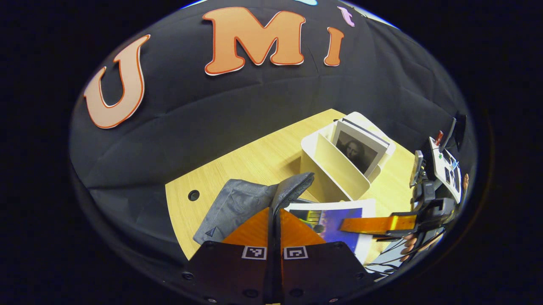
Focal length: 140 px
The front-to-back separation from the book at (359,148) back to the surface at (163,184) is 15.8 cm.
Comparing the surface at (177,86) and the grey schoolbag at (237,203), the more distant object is the grey schoolbag at (237,203).
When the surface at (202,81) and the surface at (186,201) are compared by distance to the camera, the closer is the surface at (202,81).
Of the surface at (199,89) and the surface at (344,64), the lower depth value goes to the surface at (199,89).
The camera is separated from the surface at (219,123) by 46.3 cm.
